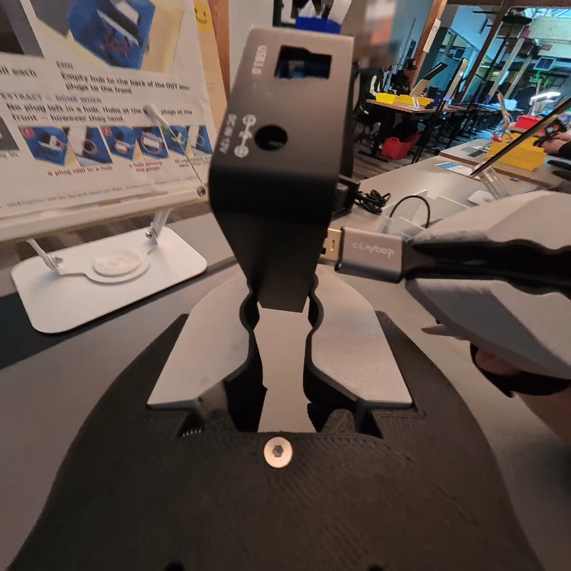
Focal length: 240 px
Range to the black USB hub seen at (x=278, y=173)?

4.3 cm

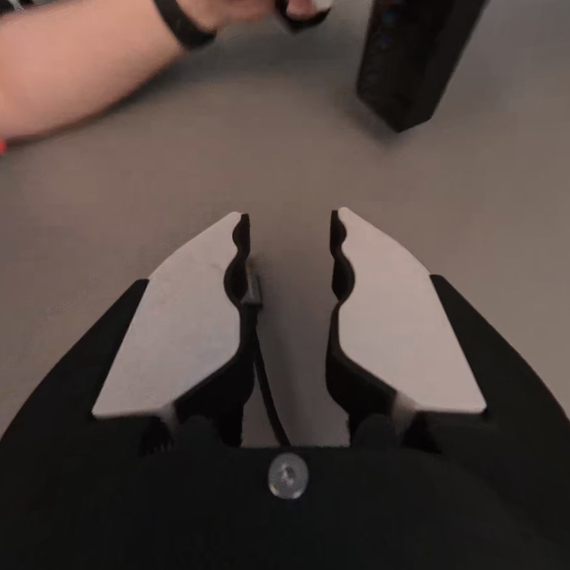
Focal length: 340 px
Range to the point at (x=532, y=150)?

19.9 cm

